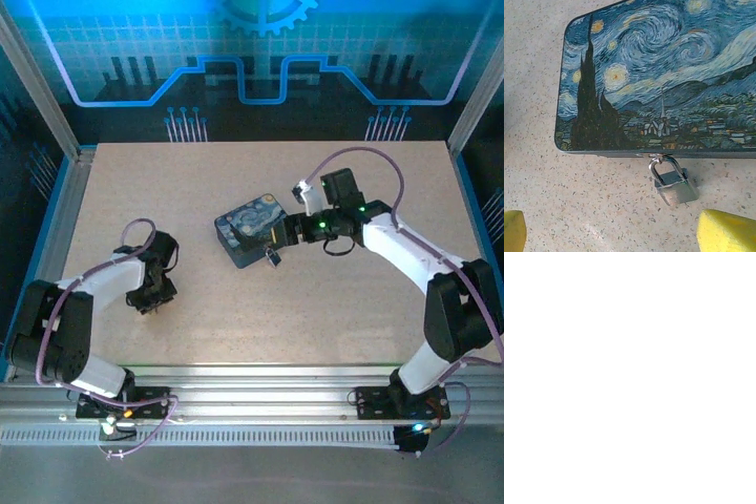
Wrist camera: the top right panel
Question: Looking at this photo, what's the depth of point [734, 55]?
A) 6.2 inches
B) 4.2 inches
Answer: A

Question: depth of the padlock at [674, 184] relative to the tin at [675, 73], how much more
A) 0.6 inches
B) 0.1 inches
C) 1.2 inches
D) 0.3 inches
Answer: C

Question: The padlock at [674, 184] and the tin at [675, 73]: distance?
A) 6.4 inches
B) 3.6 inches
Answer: B

